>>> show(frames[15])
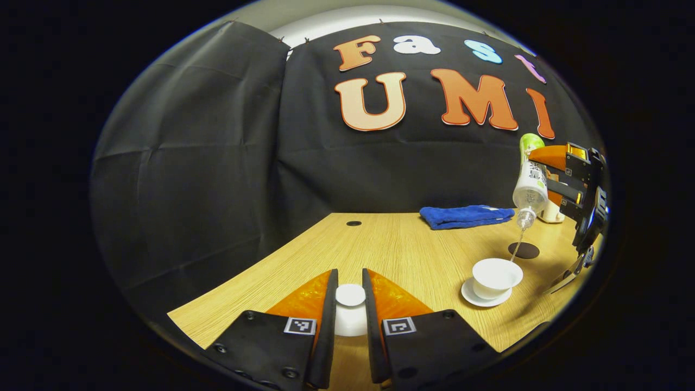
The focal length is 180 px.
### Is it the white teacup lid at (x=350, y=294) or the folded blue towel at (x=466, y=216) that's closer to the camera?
white teacup lid

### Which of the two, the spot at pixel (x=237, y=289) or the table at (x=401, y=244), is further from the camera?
table at (x=401, y=244)

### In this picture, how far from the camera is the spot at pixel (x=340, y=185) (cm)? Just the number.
78.0

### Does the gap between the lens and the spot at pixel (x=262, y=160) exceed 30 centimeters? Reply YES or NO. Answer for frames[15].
YES.

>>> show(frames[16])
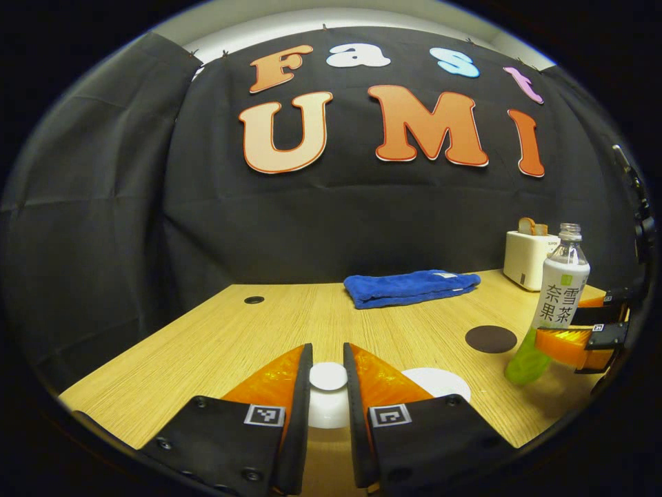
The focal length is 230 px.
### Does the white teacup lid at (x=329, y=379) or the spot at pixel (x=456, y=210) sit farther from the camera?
spot at pixel (x=456, y=210)

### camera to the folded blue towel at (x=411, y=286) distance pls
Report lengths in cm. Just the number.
52.8

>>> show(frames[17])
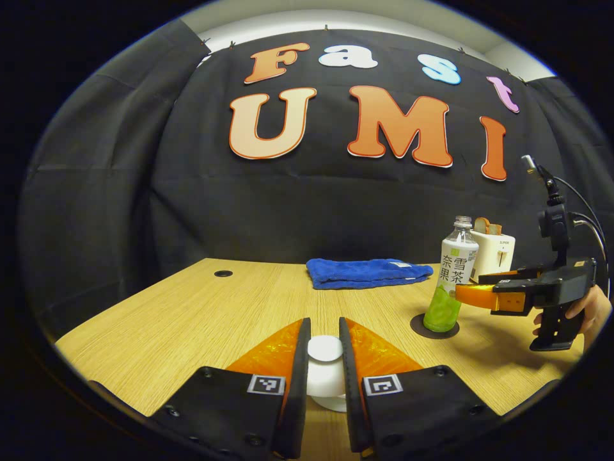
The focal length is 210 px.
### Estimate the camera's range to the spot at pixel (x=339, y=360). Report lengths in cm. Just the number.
9.6

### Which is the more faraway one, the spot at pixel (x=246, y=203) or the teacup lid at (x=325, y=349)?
spot at pixel (x=246, y=203)

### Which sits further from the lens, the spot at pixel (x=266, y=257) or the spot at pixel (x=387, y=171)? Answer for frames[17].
spot at pixel (x=266, y=257)

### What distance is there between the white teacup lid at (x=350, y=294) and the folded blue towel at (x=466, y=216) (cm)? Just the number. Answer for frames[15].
57.1

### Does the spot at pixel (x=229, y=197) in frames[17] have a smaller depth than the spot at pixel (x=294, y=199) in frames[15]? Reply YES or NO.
YES.

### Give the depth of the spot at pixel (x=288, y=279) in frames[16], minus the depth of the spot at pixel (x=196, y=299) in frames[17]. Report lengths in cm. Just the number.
31.6

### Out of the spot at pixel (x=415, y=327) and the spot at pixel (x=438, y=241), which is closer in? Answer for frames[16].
spot at pixel (x=415, y=327)

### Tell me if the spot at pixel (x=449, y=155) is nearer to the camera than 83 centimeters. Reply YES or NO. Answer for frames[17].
YES.

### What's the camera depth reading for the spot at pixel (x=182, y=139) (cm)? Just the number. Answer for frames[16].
58.6

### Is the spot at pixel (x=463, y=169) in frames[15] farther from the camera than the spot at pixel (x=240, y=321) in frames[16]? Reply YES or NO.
YES.

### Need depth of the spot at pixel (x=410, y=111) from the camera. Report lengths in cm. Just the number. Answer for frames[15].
59.3

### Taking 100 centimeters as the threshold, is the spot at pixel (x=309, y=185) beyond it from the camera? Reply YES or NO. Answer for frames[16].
NO.

